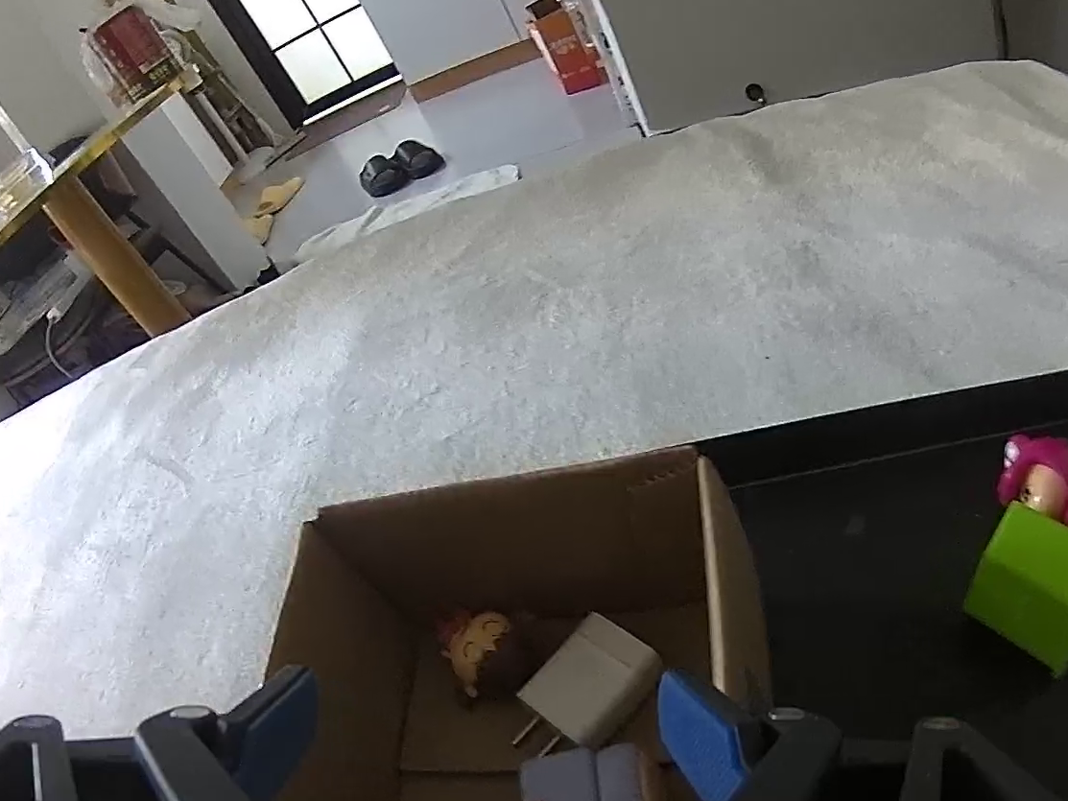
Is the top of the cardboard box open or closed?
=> The top of the cardboard box is open.
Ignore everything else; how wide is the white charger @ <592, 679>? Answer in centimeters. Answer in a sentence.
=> I'd put it at 4.7cm.
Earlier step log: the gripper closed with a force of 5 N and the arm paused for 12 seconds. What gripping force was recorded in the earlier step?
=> The recorded gripping force was 5 N.
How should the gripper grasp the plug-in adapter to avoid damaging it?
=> It should grip the adapter gently by the sides of its body and avoid pressing on the metal prongs.
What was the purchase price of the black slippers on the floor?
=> The photo does not show the price of the black slippers, so it cannot be determined.
